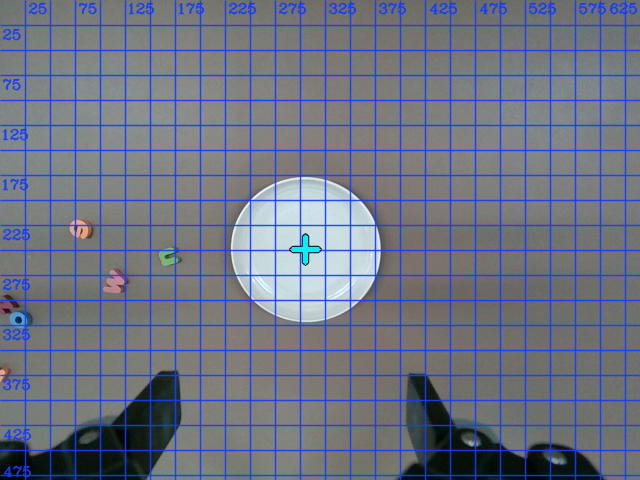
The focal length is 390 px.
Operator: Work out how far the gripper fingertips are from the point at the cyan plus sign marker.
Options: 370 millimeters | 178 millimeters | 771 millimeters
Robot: 370 millimeters
